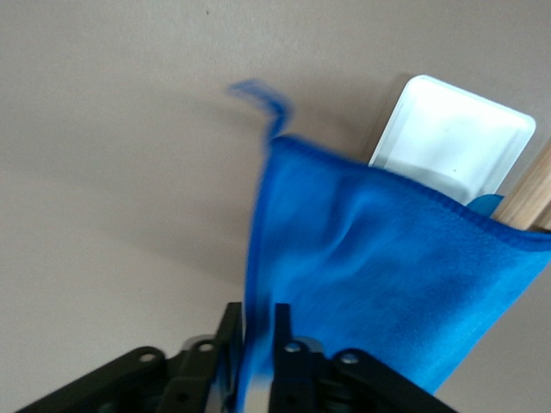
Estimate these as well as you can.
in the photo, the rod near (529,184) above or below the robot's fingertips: Above.
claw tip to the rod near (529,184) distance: 176 mm.
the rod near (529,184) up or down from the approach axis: Up.
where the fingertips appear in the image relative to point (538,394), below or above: Above.
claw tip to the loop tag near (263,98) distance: 186 mm.
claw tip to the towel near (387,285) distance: 94 mm.
